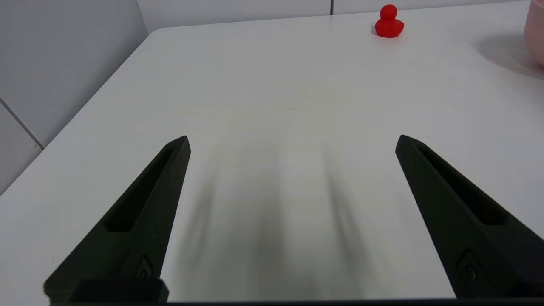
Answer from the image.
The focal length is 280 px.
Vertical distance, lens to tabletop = 18.0 centimeters
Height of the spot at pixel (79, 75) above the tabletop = 2.5 centimeters
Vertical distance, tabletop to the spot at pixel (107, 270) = 12.1 centimeters
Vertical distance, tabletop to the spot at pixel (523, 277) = 11.3 centimeters
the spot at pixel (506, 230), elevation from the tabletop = 11.2 centimeters
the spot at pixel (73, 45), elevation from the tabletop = 5.9 centimeters
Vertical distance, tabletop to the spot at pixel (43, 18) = 10.1 centimeters
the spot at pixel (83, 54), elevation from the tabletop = 4.2 centimeters
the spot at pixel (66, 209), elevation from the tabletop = 0.0 centimeters
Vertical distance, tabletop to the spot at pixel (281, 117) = 0.0 centimeters
